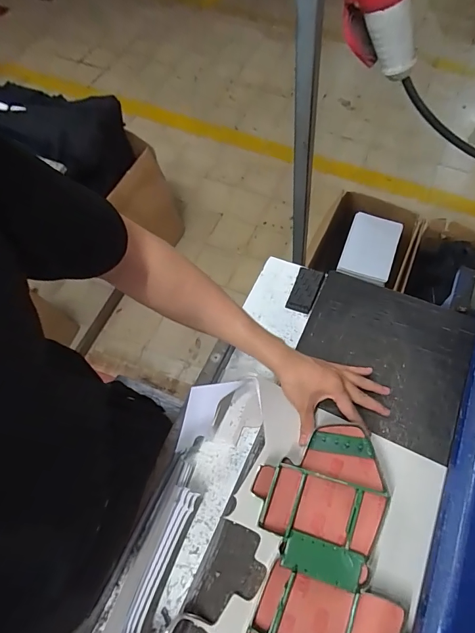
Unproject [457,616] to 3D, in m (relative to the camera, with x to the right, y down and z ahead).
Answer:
(0.210, 0.286, 0.327)

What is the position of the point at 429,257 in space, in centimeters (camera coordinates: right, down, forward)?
(83.1, -25.1, 151.1)

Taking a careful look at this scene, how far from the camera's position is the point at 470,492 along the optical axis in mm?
365

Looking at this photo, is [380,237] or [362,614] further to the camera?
[380,237]

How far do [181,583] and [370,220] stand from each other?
4.707ft

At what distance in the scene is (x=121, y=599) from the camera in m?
0.516

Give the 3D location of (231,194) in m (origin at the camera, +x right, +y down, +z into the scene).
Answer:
(-0.008, -0.657, 2.094)

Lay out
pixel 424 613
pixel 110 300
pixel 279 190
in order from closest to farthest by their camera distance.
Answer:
pixel 424 613 < pixel 110 300 < pixel 279 190

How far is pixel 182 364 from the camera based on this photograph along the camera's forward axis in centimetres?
172.9

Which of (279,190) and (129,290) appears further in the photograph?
(279,190)

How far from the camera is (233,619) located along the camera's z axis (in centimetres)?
45.6

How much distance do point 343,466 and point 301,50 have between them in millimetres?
583

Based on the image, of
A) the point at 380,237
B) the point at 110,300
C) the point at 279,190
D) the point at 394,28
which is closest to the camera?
the point at 394,28

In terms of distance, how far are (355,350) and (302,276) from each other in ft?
0.545

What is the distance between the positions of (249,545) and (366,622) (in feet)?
0.526

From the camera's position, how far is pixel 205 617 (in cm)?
46.6

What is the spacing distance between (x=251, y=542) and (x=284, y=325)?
327 mm

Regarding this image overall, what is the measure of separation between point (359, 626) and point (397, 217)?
143.7 cm

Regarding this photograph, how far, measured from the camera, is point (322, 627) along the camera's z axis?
1.362 ft

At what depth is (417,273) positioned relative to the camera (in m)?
1.525

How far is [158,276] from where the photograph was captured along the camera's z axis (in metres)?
0.471

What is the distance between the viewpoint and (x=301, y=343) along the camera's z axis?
0.602 metres

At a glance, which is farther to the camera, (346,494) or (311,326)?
(311,326)
